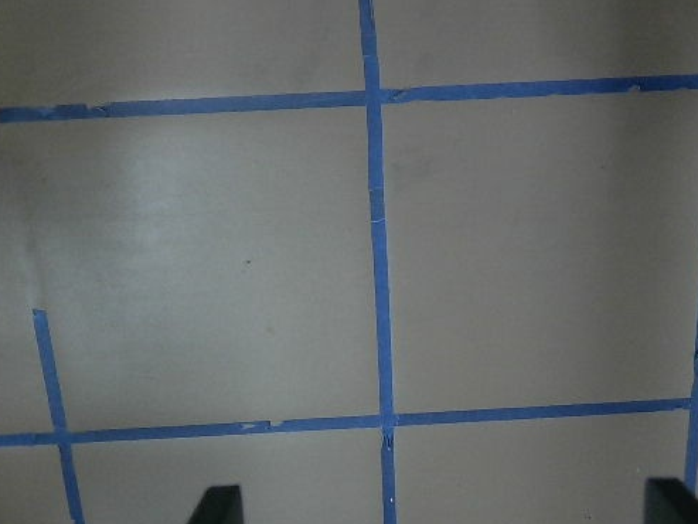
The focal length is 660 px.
Which has the larger depth value, point 55,36 or point 153,513?
Answer:
Point 153,513.
Report the depth value at point 139,354.
Answer:
49.0 cm.
Please determine how far apart point 139,354 and point 153,513 are.
Answer:
13.3 cm.
How far does the camera sit from point 50,340?
Answer:
48.9 cm.
Guess how far point 659,186 is from the lens.
Answer:
44.4 cm.
At what distance from the camera does point 477,378 appear?
Answer:
48.6 cm.
